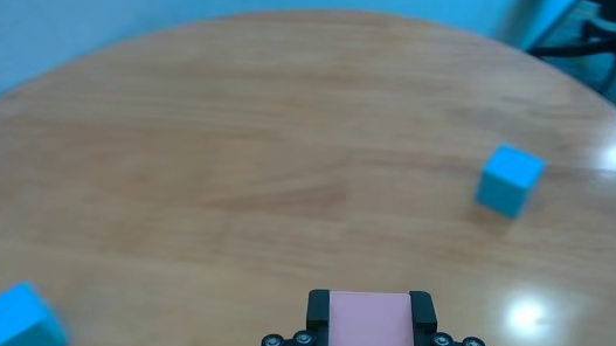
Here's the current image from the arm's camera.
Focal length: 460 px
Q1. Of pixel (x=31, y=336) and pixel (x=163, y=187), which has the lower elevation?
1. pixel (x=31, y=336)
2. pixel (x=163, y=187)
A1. 2

